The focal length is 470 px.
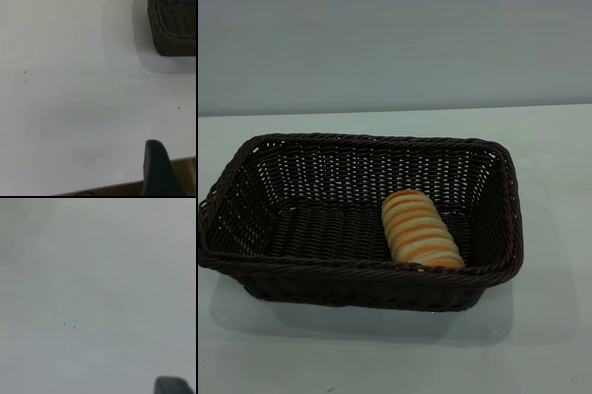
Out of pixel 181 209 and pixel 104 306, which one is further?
pixel 181 209

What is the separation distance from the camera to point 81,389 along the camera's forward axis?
42.6cm

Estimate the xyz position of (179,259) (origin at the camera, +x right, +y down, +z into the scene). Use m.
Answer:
(0.084, -0.038, 0.498)

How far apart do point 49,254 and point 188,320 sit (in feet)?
0.503

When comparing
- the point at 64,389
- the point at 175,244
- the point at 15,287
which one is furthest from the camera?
the point at 175,244

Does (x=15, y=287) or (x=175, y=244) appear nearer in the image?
(x=15, y=287)

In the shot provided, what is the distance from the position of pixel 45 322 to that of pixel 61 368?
0.047 m

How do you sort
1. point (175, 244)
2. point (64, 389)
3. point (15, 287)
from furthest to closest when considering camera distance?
1. point (175, 244)
2. point (15, 287)
3. point (64, 389)

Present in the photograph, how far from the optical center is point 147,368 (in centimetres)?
44.3

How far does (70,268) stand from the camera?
0.477 m

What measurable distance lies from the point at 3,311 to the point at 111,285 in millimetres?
111

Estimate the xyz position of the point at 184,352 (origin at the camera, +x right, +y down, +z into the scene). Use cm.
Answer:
(8.2, 5.3, 45.5)

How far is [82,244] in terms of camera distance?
49.1 cm

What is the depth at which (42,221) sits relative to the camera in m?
0.497

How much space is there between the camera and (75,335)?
1.467 feet

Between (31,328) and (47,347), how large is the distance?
0.025 m

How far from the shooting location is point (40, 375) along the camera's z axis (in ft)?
1.398

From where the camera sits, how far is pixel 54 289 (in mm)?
464

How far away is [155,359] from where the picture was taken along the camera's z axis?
1.469 feet

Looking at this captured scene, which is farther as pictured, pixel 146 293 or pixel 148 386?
pixel 146 293

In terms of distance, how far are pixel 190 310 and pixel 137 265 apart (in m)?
0.070

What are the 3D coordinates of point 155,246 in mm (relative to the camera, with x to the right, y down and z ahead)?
(60, -53, 502)

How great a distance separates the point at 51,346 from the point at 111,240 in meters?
0.136
